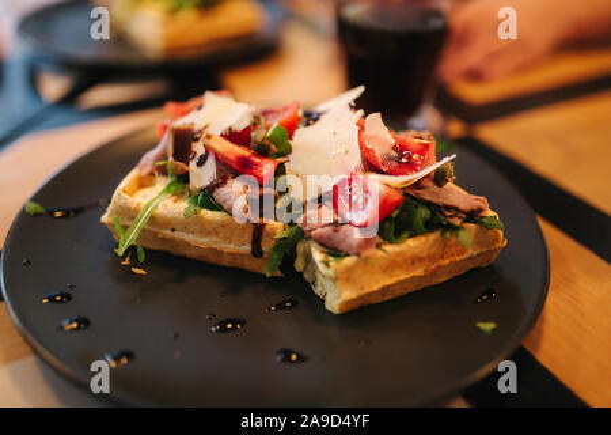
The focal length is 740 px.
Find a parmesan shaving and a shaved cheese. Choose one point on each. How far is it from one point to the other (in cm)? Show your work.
Parmesan shaving: pixel (325, 150), depth ≈ 35.5 cm
Shaved cheese: pixel (215, 124), depth ≈ 37.3 cm
Difference across the image ≈ 5.7 cm
Depth difference = 37.3 - 35.5 = 1.8 cm
Total distance = √(difference across the image² + depth difference²) = √(5.7² + 1.8²) = 6.0 cm
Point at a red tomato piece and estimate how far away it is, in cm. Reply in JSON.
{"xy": [403, 151], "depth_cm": 35.8}
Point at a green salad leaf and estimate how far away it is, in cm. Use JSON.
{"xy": [148, 212], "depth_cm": 35.7}
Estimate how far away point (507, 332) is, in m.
0.310
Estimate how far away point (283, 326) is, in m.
0.323
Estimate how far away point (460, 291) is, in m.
0.338
